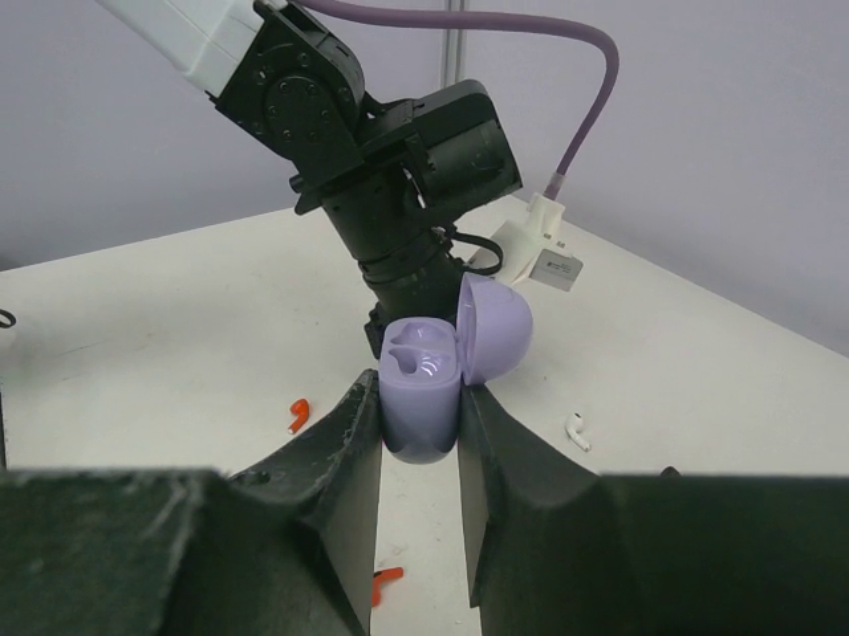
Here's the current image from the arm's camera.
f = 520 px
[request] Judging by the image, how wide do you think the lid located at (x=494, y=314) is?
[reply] From the image, the width of the lid located at (x=494, y=314) is estimated at 0.7 inches.
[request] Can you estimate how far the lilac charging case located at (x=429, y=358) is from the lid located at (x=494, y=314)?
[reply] From the lid located at (x=494, y=314) to the lilac charging case located at (x=429, y=358) it is 0.7 inches.
